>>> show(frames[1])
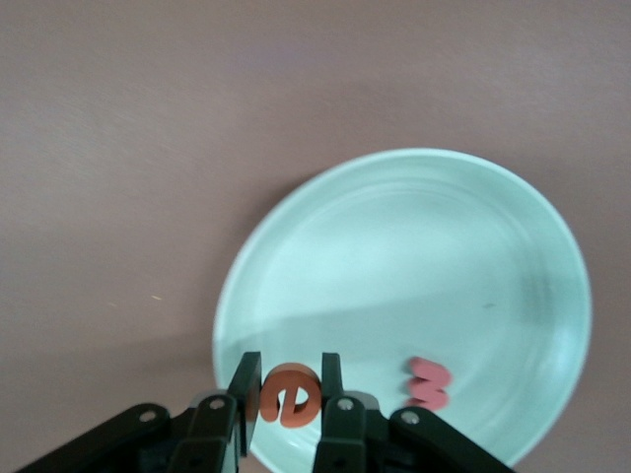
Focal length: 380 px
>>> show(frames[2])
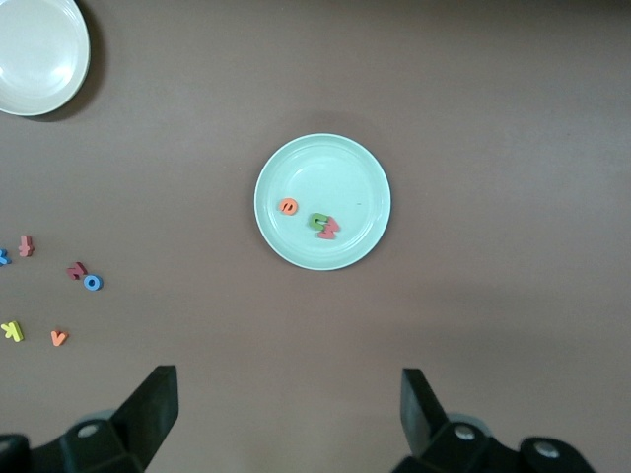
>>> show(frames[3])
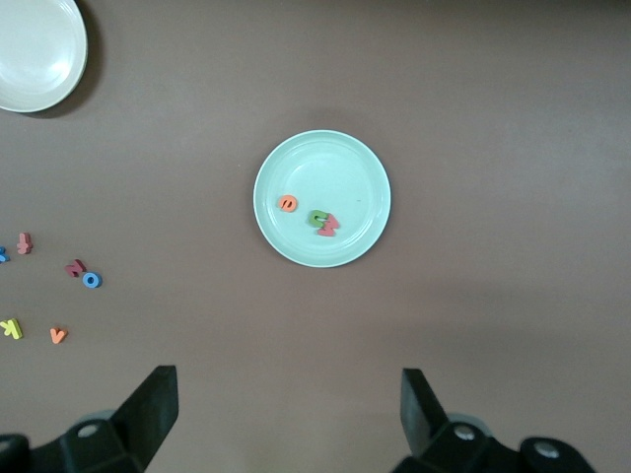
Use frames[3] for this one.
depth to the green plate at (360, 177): 565 millimeters
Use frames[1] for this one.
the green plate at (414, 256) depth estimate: 209 millimeters
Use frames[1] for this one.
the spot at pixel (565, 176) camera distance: 215 millimeters
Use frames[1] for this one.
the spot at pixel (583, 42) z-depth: 202 millimeters
